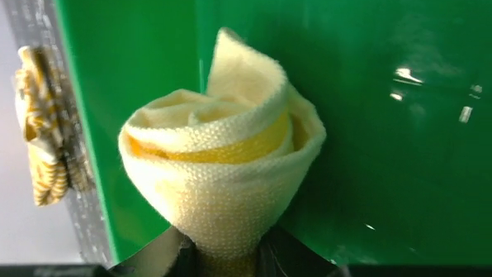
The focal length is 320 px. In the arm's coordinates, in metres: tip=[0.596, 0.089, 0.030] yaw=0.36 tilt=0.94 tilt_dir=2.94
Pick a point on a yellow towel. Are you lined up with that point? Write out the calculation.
Yellow towel: at (219, 159)
Where the gripper would land if lowered vertically: (257, 191)
Gap right in the picture ≈ 0.040 m, ignoring height (the point only appears left of the landing spot because of the viewpoint)
Gap up in the picture ≈ 0.046 m
Picture right, in the arm's axes = (cos(yaw), sin(yaw)) = (cos(0.36), sin(0.36)) = (0.936, 0.352)
Picture up, in the arm's axes = (-sin(yaw), cos(yaw)) = (-0.352, 0.936)
Move = gap right * picture right + gap up * picture up = 0.040 * (0.936, 0.352) + 0.046 * (-0.352, 0.936) = (0.021, 0.057) m
Target = tip + move = (0.596, 0.089) + (0.021, 0.057) = (0.617, 0.146) m
Length of the move = sqrt(0.021^2 + 0.057^2) = 0.061 m
Lined up (within 0.02 m)? 0.061 >= 0.02, so no
